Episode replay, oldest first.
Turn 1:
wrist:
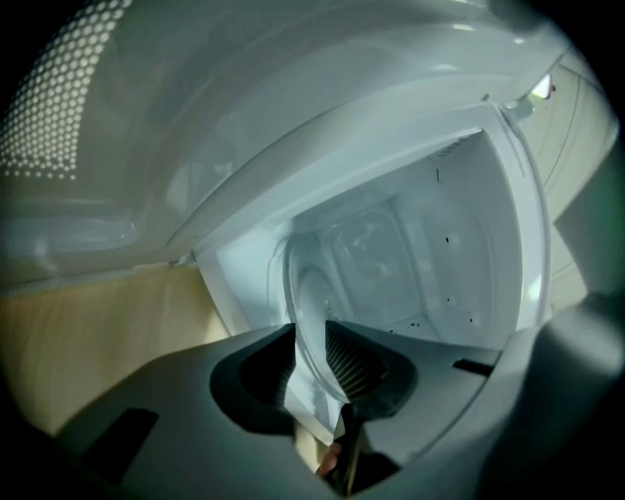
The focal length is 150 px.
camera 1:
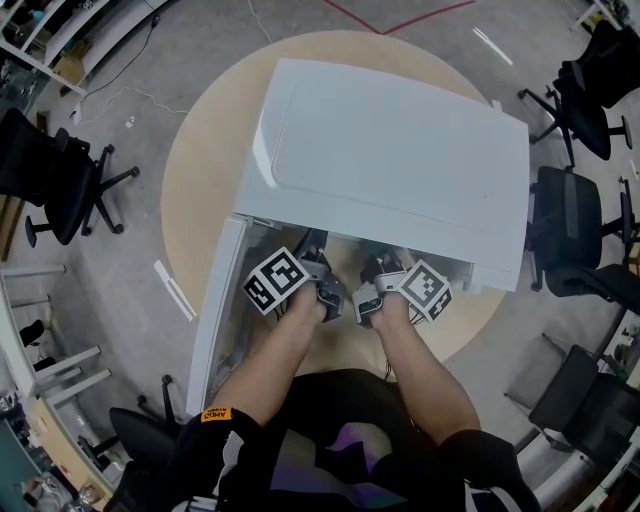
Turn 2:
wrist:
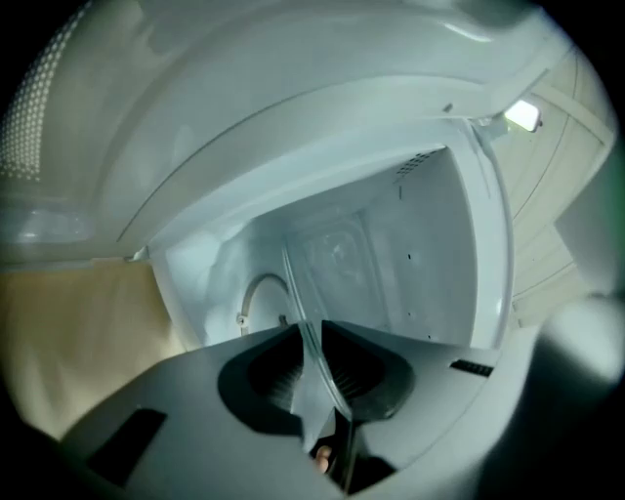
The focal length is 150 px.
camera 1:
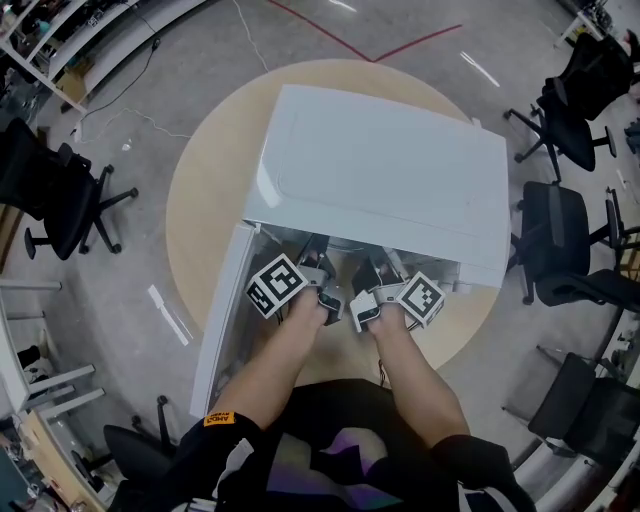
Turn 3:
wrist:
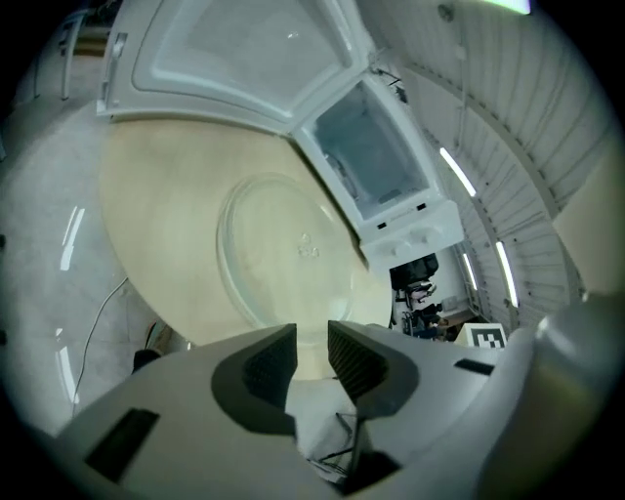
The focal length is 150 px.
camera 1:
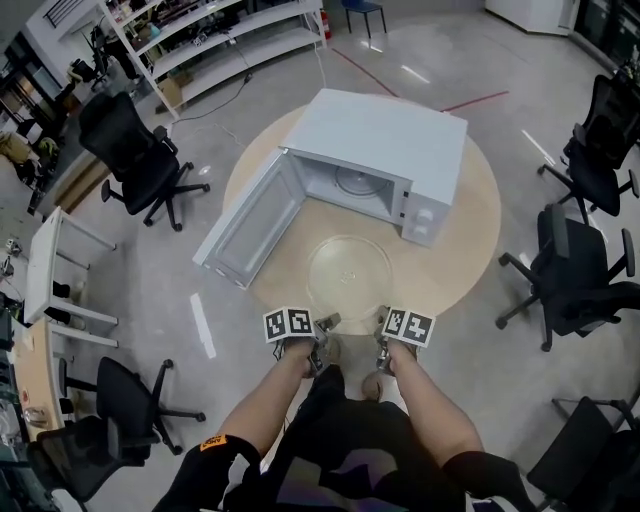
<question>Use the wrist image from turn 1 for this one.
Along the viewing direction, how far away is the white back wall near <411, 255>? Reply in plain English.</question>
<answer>Looks like 26.5 cm.</answer>
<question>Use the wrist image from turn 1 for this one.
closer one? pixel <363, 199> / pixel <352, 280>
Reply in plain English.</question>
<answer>The nearer one is pixel <363, 199>.</answer>
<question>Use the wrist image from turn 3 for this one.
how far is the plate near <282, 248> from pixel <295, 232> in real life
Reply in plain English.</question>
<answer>roughly 4.1 cm</answer>
